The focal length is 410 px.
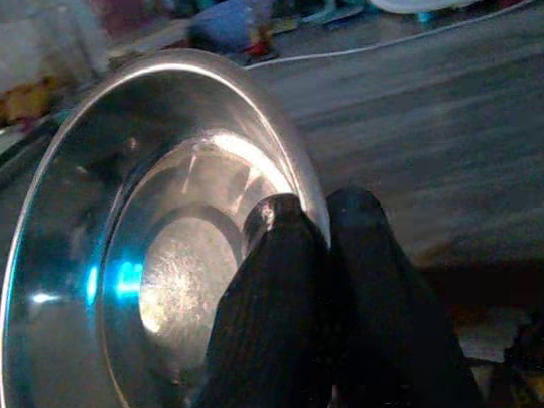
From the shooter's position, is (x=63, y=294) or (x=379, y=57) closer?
(x=63, y=294)

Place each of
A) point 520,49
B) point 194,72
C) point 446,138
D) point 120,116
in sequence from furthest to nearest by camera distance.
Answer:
point 520,49
point 446,138
point 120,116
point 194,72

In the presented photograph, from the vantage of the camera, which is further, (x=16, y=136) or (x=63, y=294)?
(x=16, y=136)

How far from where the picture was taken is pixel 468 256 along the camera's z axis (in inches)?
7.13

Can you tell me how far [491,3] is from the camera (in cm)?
44.3

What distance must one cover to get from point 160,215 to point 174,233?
12 mm

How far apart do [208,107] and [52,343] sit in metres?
0.11

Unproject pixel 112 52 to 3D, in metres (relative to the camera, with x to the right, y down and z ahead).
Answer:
(-0.232, -0.220, 0.588)

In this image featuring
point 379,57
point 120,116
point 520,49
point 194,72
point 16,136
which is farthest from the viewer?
point 16,136

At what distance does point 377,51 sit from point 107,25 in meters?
0.43

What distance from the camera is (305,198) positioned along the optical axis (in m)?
0.09

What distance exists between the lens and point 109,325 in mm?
168

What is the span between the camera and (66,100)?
69.7 centimetres

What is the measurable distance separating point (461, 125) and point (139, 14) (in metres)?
0.56

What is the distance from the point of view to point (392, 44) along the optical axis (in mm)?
445

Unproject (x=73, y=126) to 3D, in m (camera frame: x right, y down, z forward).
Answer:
(-0.073, -0.029, 0.150)

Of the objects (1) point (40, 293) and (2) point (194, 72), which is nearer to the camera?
(2) point (194, 72)

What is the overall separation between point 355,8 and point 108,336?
0.57 metres

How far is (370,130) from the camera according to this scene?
0.985ft

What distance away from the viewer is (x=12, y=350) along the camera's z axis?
6.31 inches

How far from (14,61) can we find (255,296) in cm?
72.3

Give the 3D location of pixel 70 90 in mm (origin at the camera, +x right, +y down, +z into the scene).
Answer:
(-350, -198, 704)

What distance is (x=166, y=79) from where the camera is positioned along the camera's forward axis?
0.12 metres
